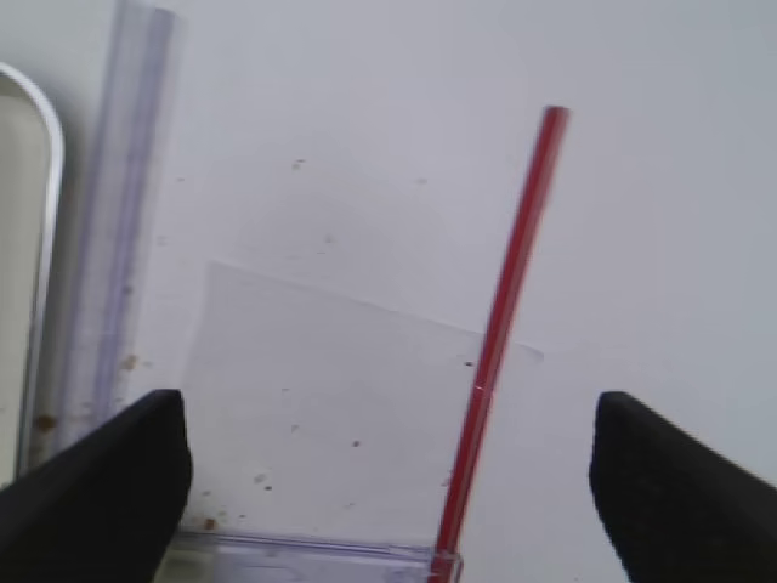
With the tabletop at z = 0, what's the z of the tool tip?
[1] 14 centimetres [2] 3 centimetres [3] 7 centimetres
1
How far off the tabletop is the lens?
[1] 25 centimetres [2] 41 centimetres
1
